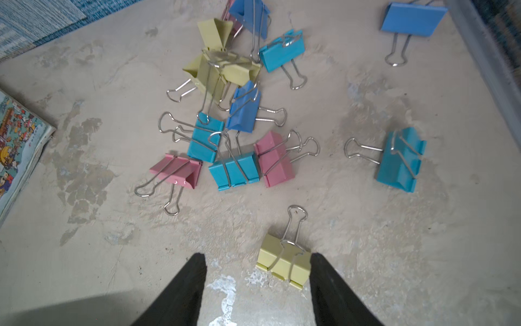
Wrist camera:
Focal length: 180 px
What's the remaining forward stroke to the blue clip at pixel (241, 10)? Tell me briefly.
Still 204 mm.

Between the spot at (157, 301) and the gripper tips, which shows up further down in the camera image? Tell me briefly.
The spot at (157, 301) is further down in the camera image.

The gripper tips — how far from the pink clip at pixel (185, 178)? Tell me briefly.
143 mm.

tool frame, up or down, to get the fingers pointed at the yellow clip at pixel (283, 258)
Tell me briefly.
Move the gripper down.

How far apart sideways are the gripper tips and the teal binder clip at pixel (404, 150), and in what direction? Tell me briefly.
Just about 137 mm right.

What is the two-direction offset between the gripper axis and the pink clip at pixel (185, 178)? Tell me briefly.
The gripper should go 83 mm left and 21 mm down.

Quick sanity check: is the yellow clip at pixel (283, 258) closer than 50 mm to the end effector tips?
Nope

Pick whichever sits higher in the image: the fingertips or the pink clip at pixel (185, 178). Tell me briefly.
In the image, the pink clip at pixel (185, 178) appears higher than the fingertips.

